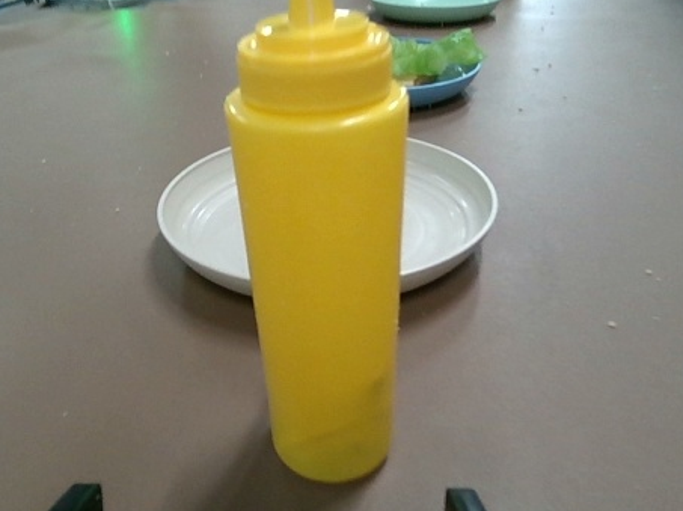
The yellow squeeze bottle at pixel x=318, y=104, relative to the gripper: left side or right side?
right

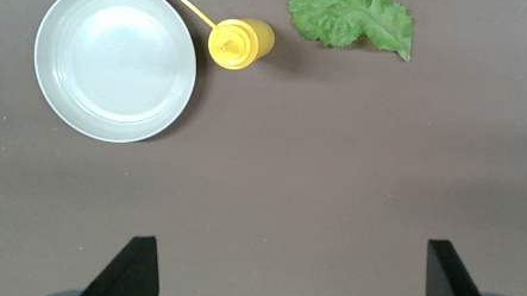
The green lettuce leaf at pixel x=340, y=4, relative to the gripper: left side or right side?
right

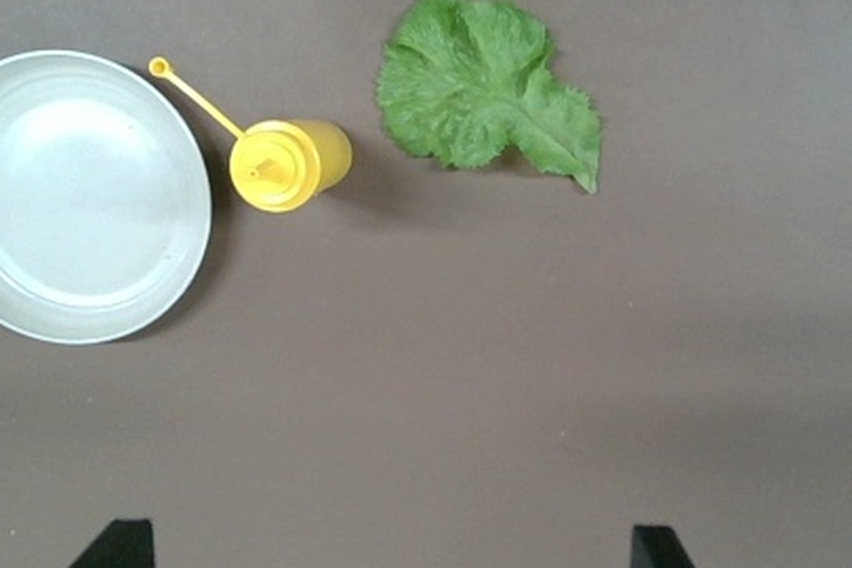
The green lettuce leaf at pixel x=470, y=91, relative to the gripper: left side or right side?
right

